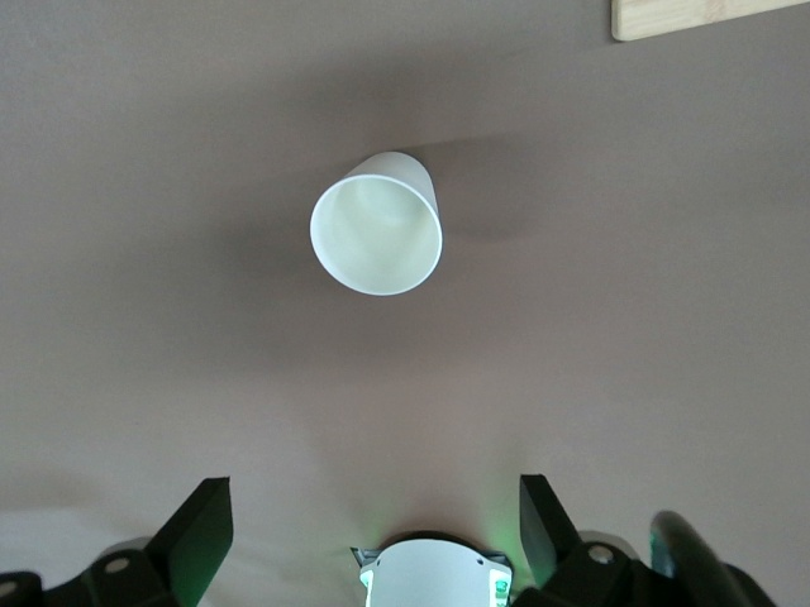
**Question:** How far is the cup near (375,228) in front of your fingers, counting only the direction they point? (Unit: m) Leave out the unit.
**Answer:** 0.199

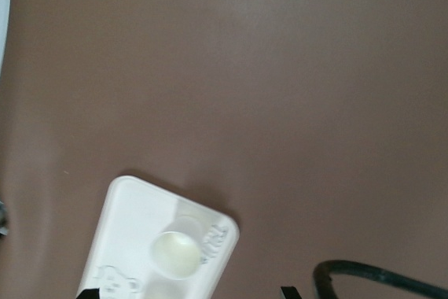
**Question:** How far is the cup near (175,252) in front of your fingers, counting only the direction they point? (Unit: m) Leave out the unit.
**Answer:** 0.296

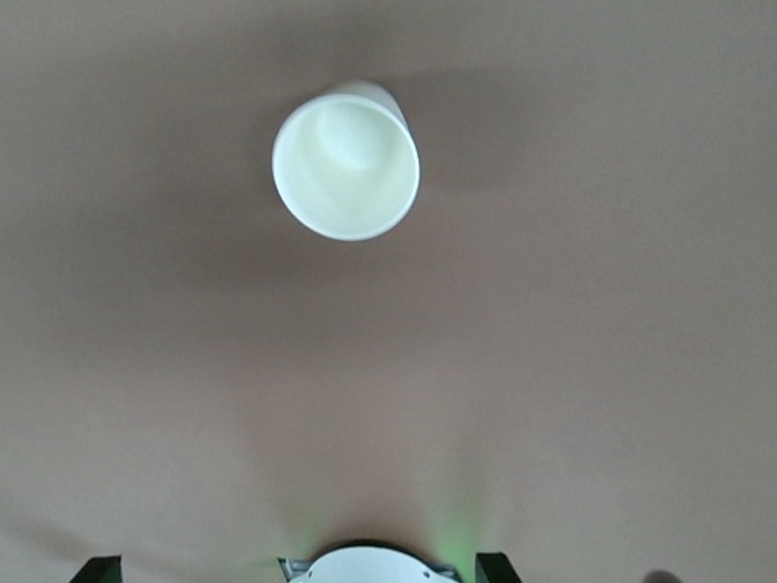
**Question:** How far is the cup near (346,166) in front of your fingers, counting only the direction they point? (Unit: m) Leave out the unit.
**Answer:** 0.240

